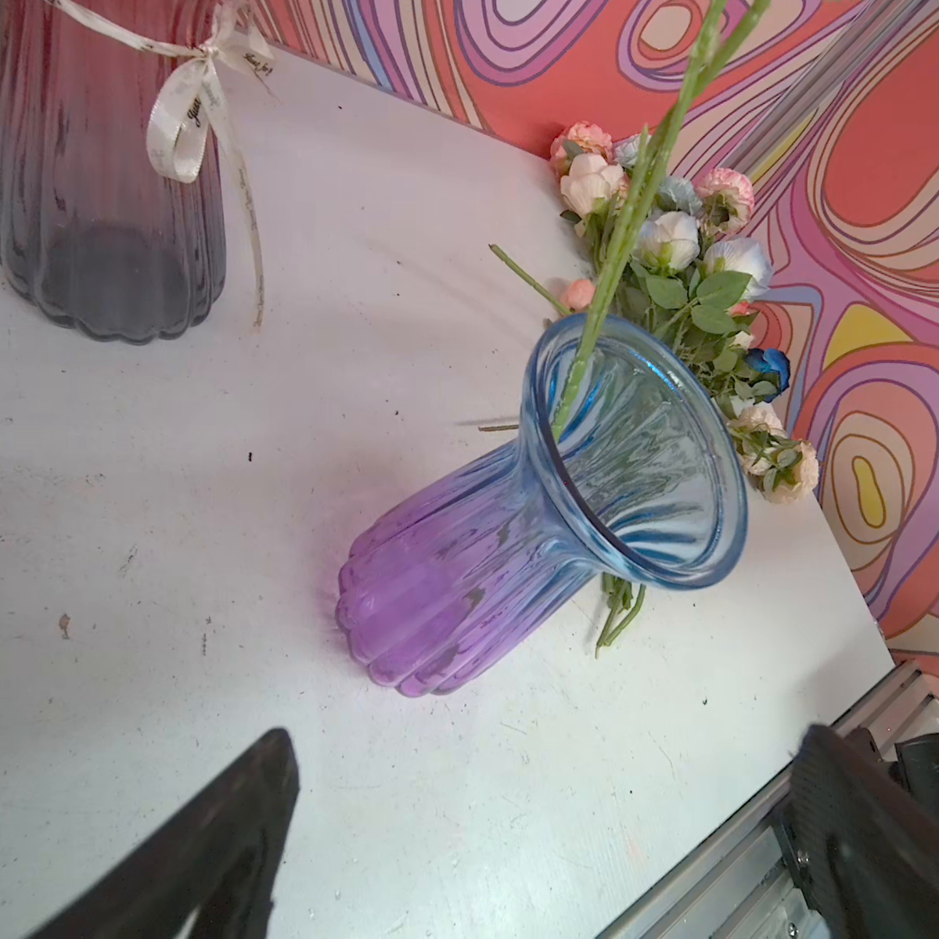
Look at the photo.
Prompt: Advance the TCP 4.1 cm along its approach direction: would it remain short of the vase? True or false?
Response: True.

